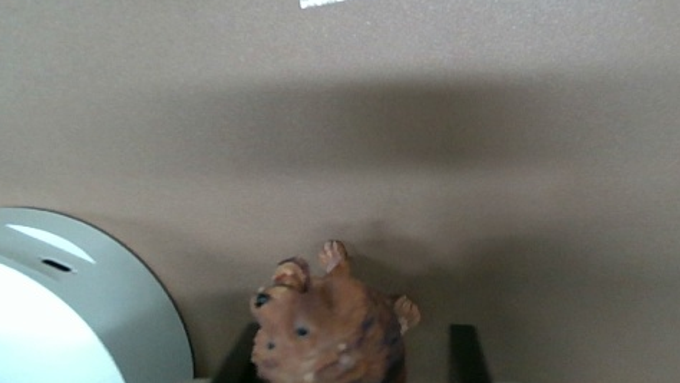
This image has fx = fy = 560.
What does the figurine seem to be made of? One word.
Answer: Plastic
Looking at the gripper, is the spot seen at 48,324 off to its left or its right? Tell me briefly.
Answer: The answer is left.
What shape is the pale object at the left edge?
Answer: Round, with a curved rim
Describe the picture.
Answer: A reddish-brown animal figurine sits at the bottom between two dark gripper fingers on a plain brownish surface, with part of a pale round object at the lower left.
